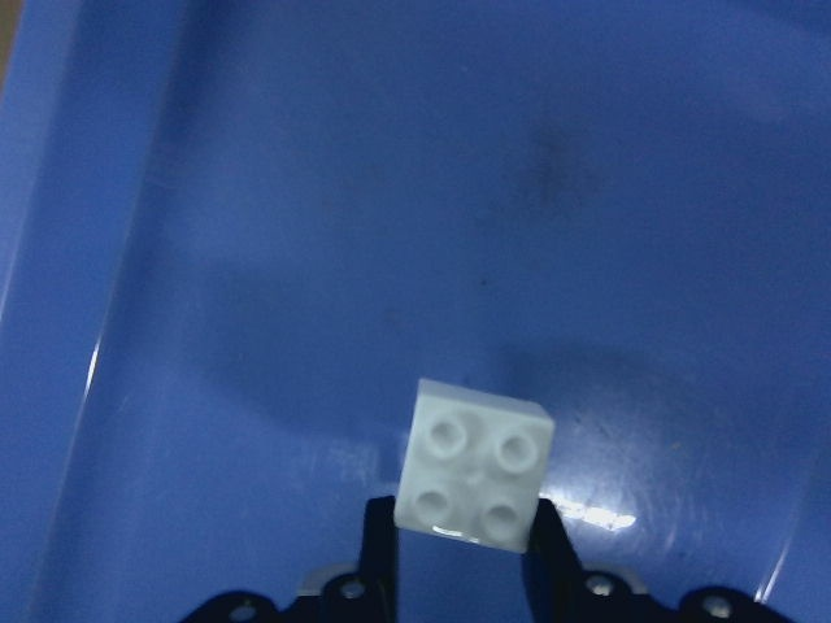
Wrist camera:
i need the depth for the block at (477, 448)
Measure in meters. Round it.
about 0.14 m
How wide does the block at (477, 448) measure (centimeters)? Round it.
about 3 cm
